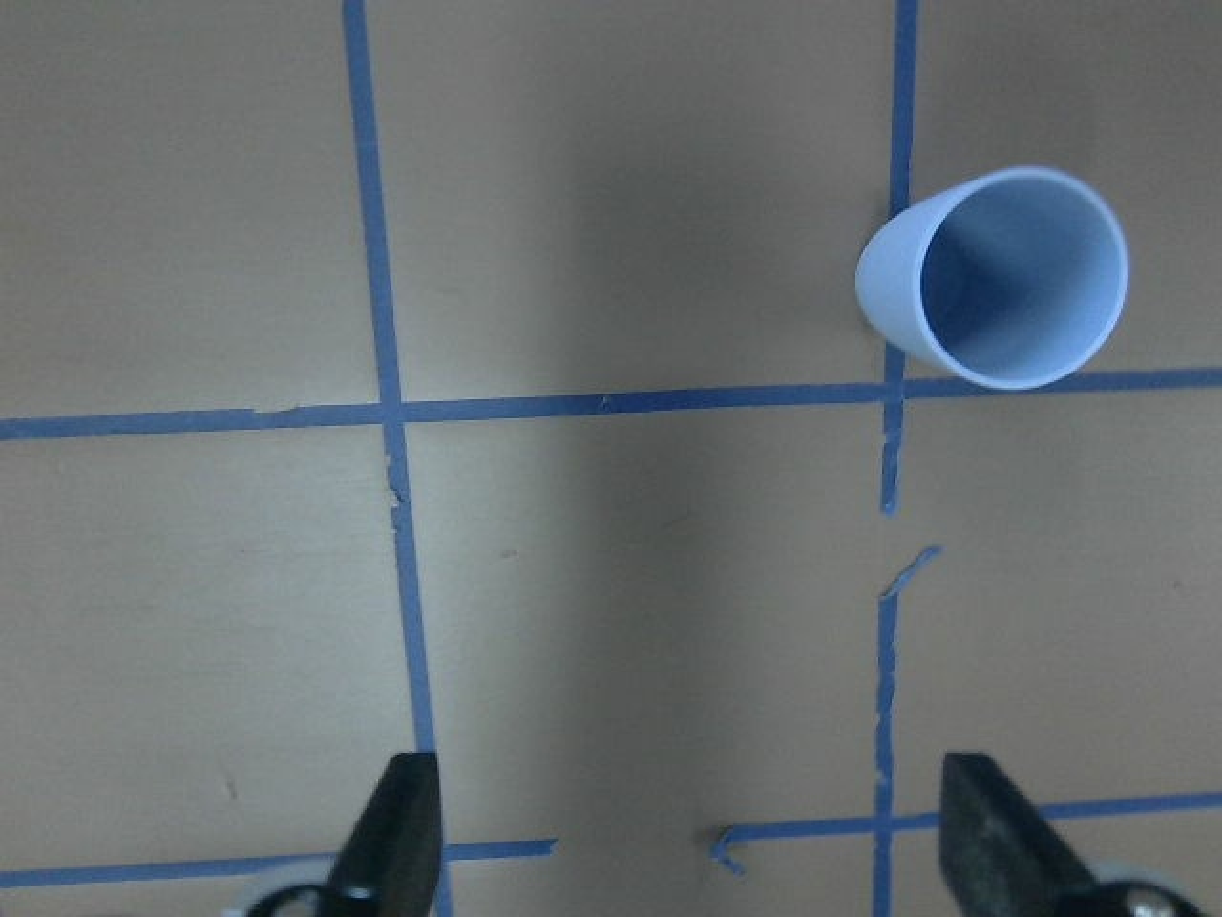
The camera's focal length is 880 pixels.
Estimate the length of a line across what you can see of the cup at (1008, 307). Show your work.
Physical size ~ 7.9 cm
Opposite edges: (955, 186), (1043, 385)
Size in the image = sqrt((1043 - 955)**2 + (385 - 186)**2) = 218 px
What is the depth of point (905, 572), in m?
0.448
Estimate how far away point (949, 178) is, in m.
0.407
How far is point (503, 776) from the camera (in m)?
0.464
